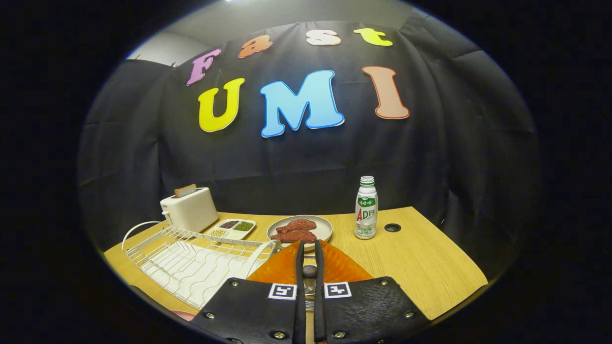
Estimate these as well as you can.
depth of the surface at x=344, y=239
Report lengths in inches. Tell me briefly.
From the viewpoint of this photo, the surface at x=344, y=239 is 15.4 inches away.
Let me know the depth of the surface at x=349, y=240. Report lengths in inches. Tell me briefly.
The distance between the lens and the surface at x=349, y=240 is 15.1 inches.
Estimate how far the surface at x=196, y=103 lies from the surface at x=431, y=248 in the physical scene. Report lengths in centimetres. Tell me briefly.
The surface at x=431, y=248 and the surface at x=196, y=103 are 125.2 centimetres apart.
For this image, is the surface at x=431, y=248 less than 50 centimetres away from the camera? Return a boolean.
true
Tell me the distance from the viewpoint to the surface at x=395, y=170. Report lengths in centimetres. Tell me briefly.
Measured from the camera, the surface at x=395, y=170 is 57.5 centimetres away.
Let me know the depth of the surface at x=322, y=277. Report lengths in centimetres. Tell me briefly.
The surface at x=322, y=277 has a depth from the camera of 7.5 centimetres.
